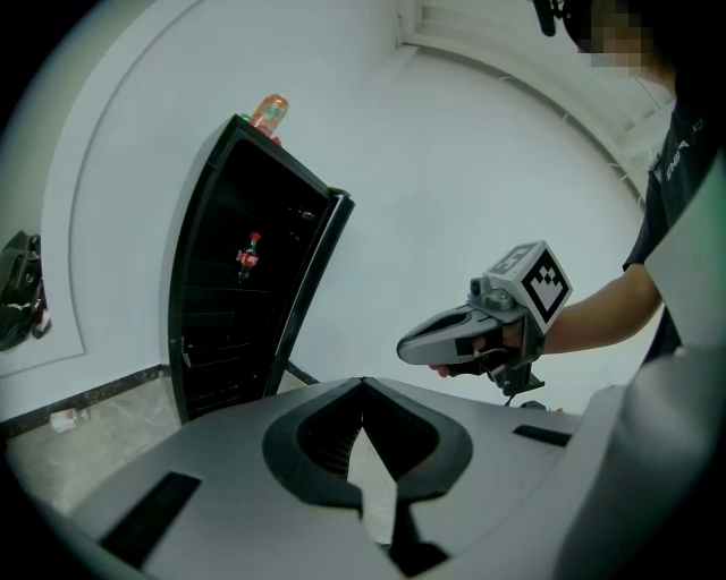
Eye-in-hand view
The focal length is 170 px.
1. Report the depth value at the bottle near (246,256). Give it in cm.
about 44.3 cm
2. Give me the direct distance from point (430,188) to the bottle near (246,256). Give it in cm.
about 82.6 cm
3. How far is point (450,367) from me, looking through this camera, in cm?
about 18.9 cm
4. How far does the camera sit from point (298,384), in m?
about 1.046 m
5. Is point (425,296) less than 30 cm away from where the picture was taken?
no
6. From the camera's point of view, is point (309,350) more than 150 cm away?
no
